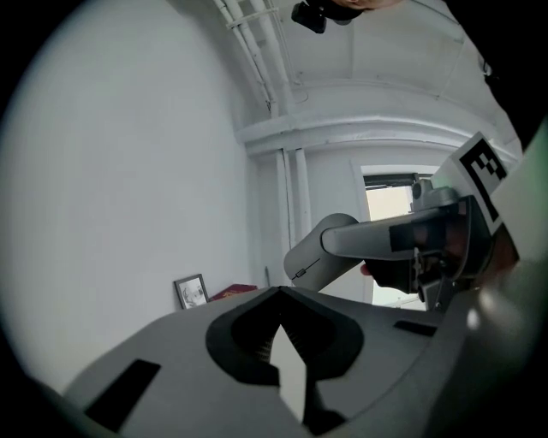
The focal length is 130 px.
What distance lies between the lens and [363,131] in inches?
34.32

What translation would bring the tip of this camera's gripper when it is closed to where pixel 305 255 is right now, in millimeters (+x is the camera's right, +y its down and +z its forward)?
(26, -13, 31)

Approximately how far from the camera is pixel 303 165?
113.0 cm

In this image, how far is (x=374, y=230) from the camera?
0.083m

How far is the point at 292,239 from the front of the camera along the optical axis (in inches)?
42.62

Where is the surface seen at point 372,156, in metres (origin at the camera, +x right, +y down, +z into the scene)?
(1.020, -0.664, 1.093)

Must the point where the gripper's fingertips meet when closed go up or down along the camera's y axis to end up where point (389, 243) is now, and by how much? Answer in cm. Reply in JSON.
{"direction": "up", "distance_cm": 3.6}

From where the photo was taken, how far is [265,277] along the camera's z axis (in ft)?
4.256

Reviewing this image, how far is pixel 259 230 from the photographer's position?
132.2cm

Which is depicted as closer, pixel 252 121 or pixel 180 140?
pixel 180 140

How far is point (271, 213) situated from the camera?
1.342m

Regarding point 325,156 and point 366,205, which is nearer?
point 366,205

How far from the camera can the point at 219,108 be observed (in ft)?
2.539

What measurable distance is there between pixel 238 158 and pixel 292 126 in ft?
1.720

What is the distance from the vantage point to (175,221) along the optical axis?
1.590 ft

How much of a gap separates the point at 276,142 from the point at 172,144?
2.929 ft

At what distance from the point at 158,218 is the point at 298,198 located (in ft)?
3.420

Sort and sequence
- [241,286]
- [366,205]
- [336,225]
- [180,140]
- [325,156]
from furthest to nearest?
[325,156] → [366,205] → [241,286] → [180,140] → [336,225]

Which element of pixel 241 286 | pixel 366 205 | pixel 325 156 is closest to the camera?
pixel 241 286

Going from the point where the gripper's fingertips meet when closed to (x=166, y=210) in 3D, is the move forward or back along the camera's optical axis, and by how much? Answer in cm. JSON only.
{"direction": "forward", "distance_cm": 33.4}

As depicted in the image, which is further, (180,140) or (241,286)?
(241,286)

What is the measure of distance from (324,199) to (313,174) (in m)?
0.281

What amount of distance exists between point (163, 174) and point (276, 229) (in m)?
1.051

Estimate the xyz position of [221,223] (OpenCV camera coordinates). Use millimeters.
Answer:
(-338, 24, 781)

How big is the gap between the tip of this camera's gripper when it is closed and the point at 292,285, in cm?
107.1

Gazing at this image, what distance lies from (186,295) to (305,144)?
4.485 feet

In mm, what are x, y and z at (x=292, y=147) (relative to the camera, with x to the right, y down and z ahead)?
(164, -682, 1116)
